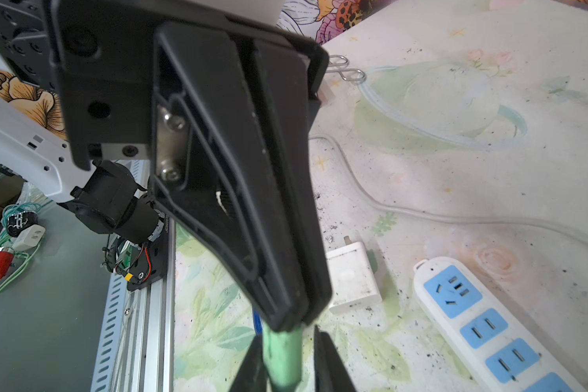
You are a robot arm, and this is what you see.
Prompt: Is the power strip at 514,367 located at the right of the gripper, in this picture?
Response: yes

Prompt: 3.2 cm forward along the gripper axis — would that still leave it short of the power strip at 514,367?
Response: yes

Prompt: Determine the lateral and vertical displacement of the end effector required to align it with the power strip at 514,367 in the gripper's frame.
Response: right: 16.8 cm, then down: 11.2 cm

